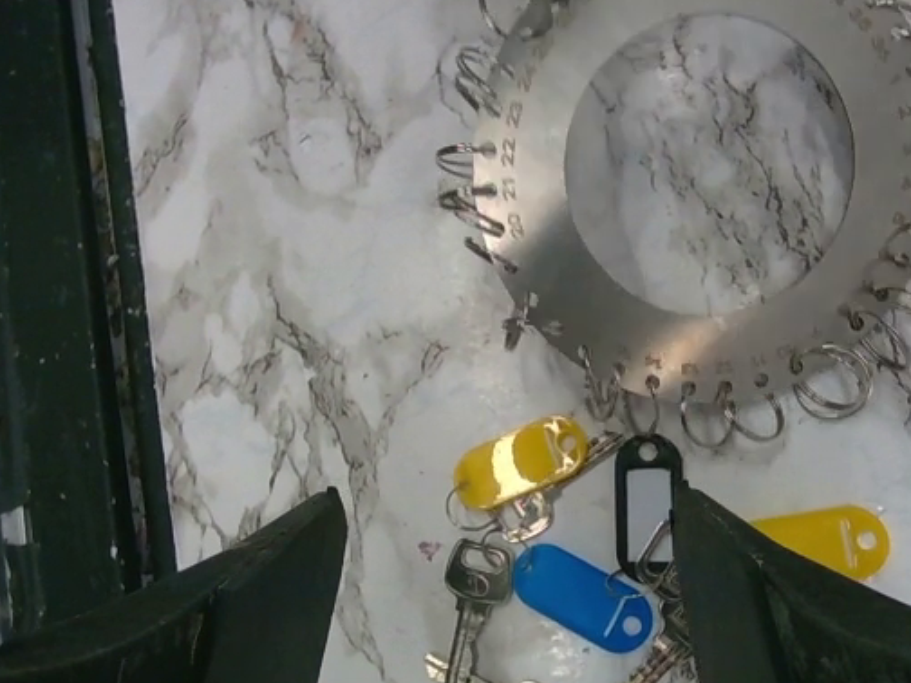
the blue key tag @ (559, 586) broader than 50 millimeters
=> Nope
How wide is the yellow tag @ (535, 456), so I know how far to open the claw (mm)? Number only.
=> 21
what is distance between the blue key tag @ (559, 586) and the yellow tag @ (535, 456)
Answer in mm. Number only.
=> 44
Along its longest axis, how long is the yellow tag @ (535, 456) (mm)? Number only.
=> 48
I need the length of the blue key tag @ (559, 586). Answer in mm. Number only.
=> 48
